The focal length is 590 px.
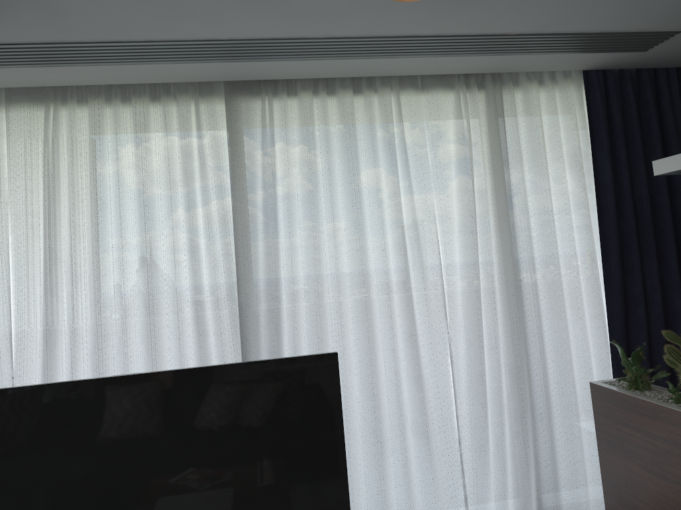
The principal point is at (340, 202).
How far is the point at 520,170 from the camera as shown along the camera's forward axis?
11.0 feet

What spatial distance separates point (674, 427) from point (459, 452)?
1.33 m

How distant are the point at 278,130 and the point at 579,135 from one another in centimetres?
177

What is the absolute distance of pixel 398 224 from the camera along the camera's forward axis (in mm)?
3171

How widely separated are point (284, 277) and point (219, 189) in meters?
0.58

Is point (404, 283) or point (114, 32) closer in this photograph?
point (114, 32)

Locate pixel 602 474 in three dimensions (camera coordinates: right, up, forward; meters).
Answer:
(1.10, -1.14, 2.46)

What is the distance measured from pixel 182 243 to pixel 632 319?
2.54 metres

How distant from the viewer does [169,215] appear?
3.05 m

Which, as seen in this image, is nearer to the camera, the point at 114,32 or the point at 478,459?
the point at 114,32

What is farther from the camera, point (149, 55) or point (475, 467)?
point (475, 467)

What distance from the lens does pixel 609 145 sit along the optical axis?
11.1 feet

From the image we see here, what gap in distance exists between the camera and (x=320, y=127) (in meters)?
3.23

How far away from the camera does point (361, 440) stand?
3.08 meters

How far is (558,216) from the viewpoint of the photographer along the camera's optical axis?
3406 mm

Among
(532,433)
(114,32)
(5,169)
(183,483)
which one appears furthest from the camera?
(532,433)

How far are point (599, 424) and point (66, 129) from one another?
114 inches

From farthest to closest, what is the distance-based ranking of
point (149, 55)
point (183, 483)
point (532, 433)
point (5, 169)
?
point (532, 433) → point (5, 169) → point (149, 55) → point (183, 483)

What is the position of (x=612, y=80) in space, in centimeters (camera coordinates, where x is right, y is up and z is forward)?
(159, 72, 344)

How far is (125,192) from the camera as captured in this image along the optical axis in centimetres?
305

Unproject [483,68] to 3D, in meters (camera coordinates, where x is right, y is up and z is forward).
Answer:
(0.79, 0.74, 3.22)

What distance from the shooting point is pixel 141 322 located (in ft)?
9.86

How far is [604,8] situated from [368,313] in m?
1.82
